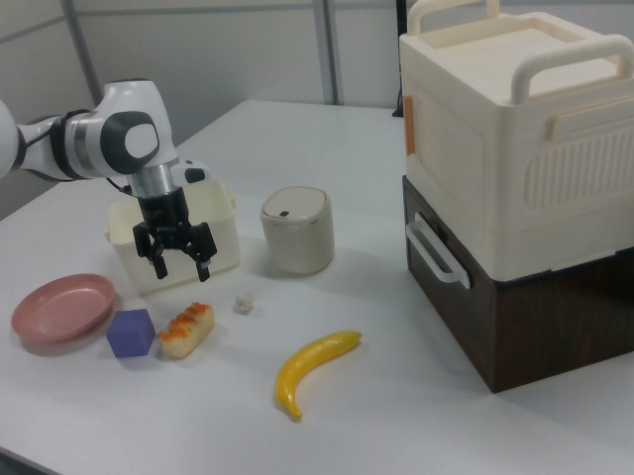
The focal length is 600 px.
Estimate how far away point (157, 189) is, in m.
0.95
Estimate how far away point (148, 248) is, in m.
1.07
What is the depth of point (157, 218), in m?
0.98
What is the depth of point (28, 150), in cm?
84.0
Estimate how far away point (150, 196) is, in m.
0.97
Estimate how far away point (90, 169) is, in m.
0.86
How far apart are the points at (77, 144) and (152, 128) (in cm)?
10.9
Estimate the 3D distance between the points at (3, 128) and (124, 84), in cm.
26.7
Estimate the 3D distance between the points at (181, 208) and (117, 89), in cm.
21.2
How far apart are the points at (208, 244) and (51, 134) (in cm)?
29.7
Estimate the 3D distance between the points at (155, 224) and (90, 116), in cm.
20.5
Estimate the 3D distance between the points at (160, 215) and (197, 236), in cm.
6.7
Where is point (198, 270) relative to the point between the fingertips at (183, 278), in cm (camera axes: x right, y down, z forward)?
3.4, -1.6, -3.8
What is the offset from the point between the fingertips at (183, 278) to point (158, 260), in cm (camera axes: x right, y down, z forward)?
-4.6, -3.1, 0.3
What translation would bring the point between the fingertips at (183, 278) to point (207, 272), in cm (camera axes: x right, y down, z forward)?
4.7, -1.2, -2.8
